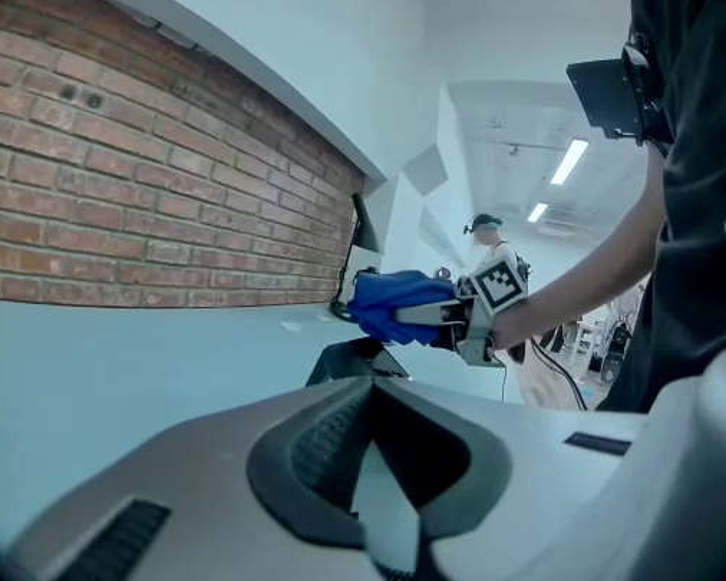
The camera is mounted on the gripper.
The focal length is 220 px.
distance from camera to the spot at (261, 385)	33cm.
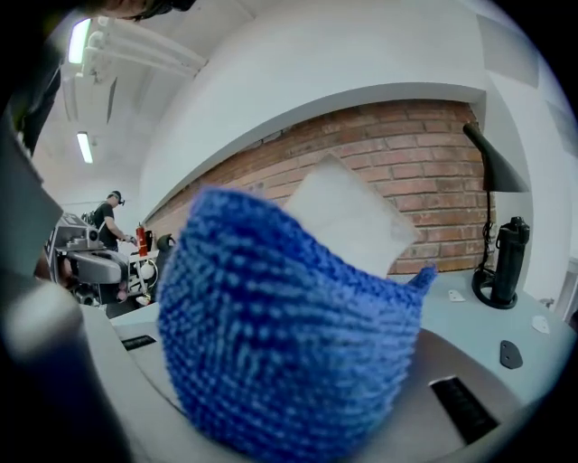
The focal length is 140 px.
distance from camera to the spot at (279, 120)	48cm.
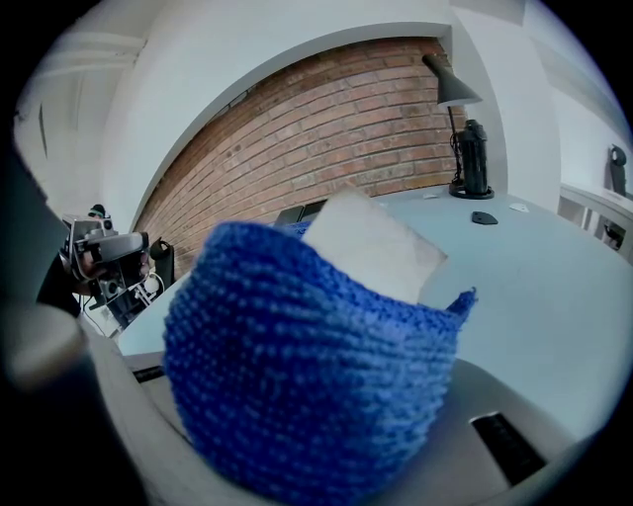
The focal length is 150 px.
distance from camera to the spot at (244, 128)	57cm.
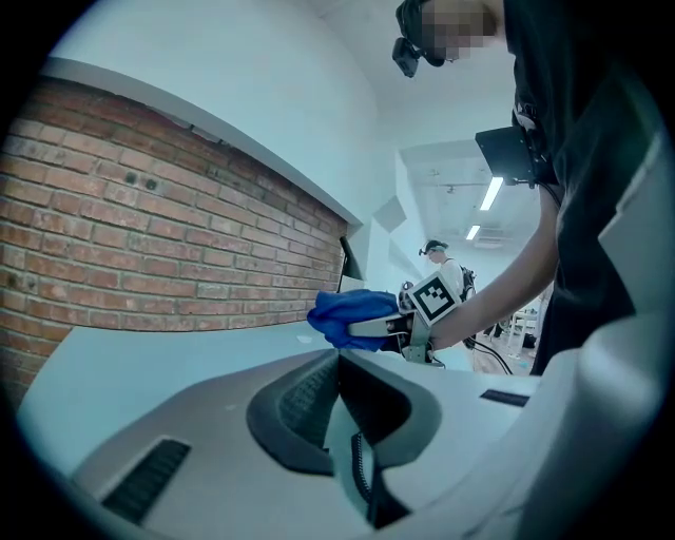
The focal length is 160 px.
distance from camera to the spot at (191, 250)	41cm.
